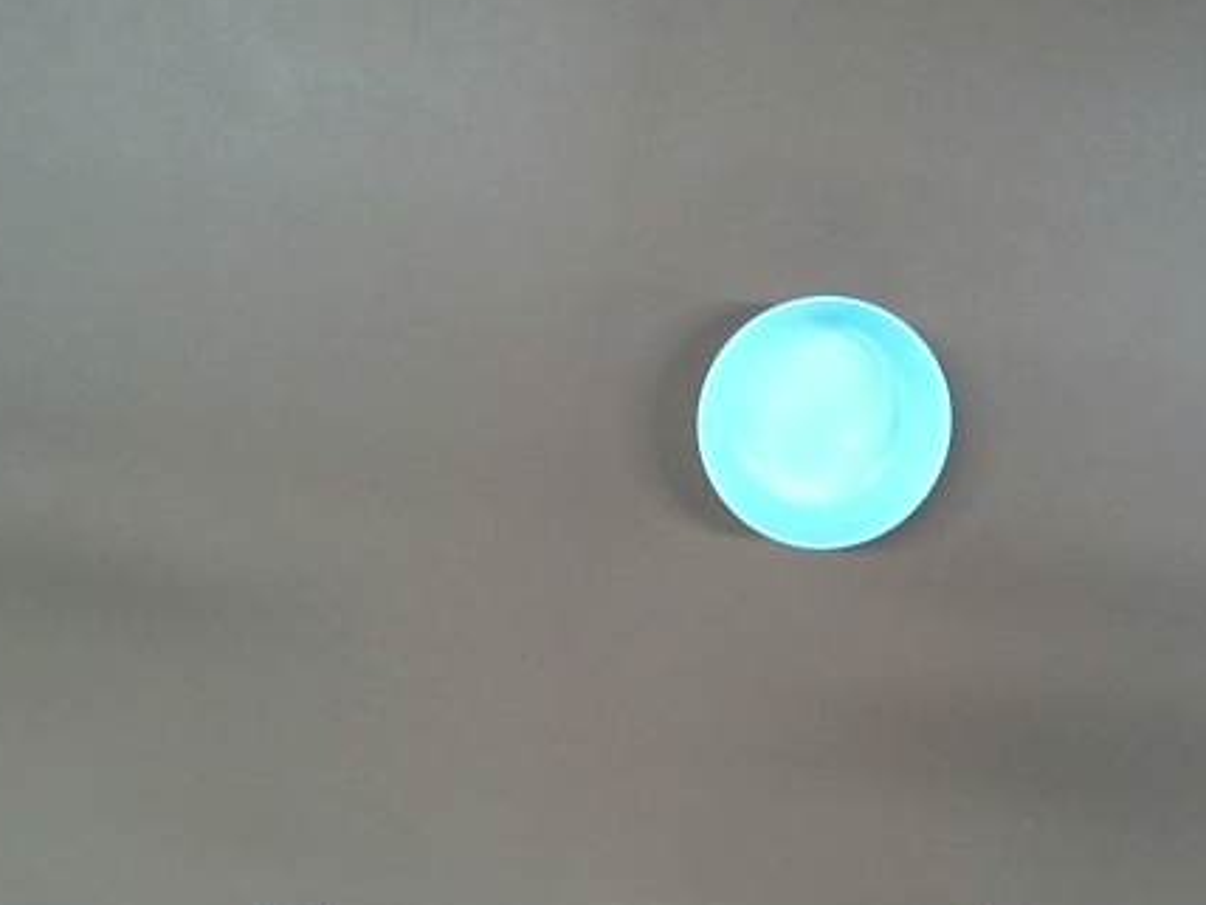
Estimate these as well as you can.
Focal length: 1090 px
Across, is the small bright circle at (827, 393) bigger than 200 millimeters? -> no
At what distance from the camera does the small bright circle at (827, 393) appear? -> 0.550 meters
